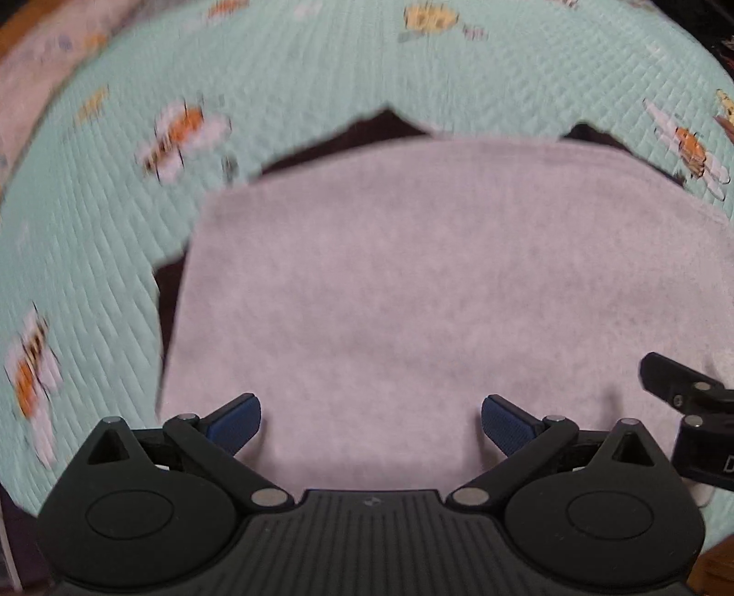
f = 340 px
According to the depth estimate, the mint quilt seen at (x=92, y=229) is 26.2 cm from the camera.
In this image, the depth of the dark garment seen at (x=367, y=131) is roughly 22.0 cm.
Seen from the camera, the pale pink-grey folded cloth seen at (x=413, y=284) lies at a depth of 19.0 cm.
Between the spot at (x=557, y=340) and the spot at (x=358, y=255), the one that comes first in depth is the spot at (x=557, y=340).
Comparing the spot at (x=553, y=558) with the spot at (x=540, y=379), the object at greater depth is the spot at (x=540, y=379).
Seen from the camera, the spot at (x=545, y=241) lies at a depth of 19.2 cm.
